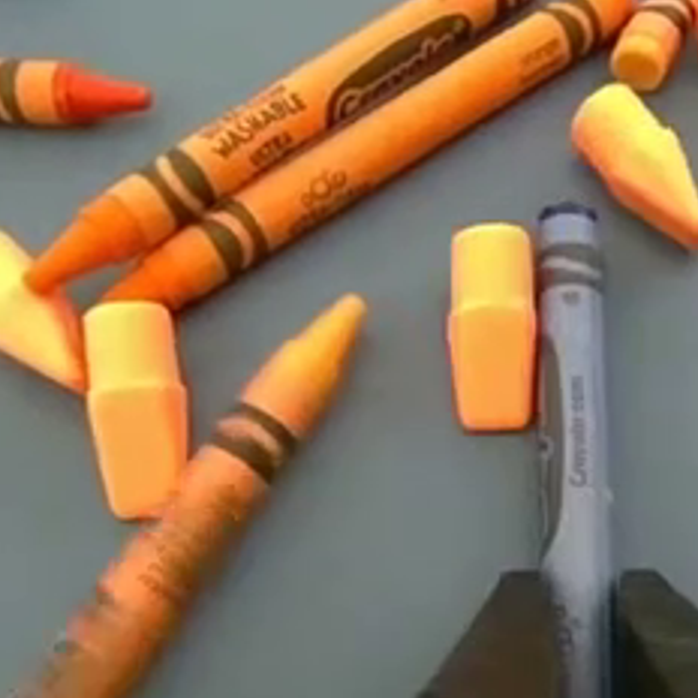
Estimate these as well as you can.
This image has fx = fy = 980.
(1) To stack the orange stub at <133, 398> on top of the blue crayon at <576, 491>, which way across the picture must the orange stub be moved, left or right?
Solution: right
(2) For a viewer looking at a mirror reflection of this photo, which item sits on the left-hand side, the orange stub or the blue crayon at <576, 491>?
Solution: the blue crayon
